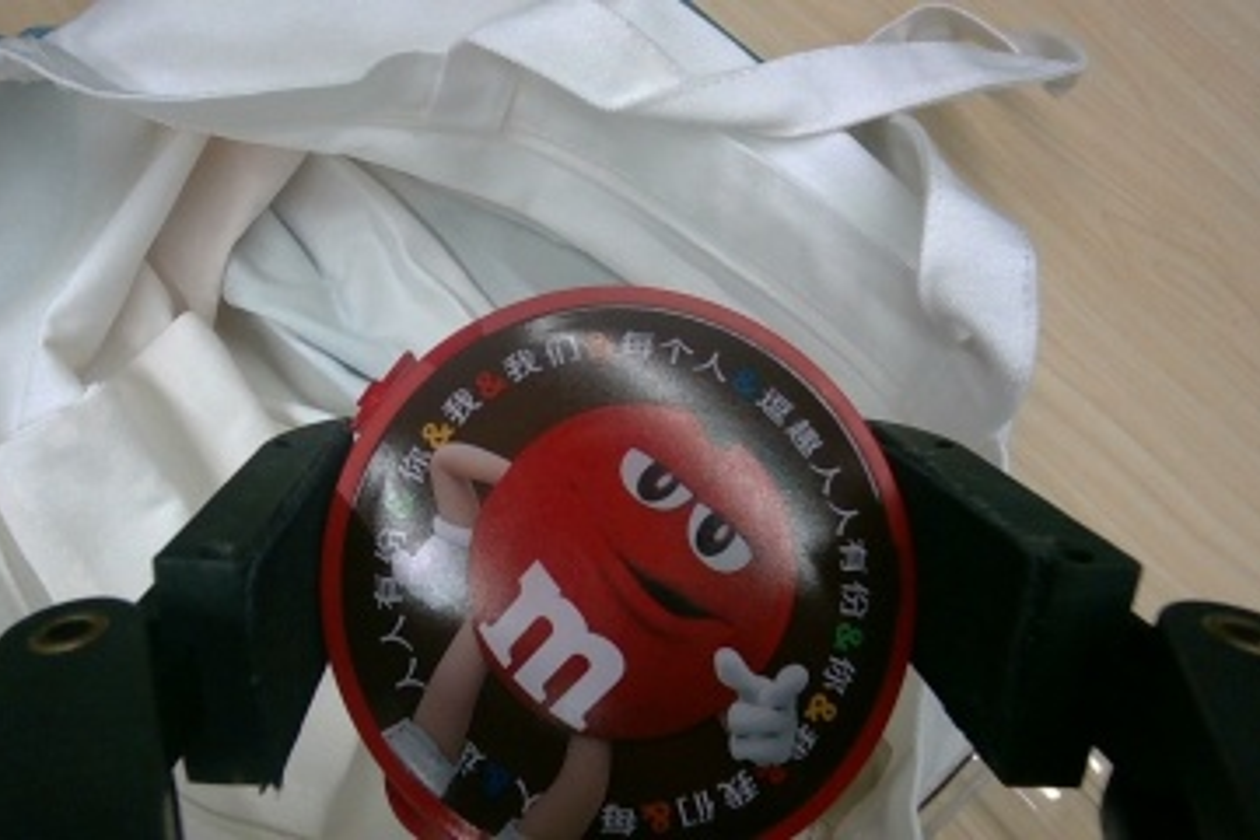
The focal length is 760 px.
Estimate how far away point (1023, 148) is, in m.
0.302
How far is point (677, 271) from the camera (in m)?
0.238
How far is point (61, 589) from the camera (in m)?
0.214
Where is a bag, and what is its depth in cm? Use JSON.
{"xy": [197, 201], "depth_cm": 25.0}
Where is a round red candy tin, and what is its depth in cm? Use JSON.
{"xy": [617, 575], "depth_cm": 7.6}
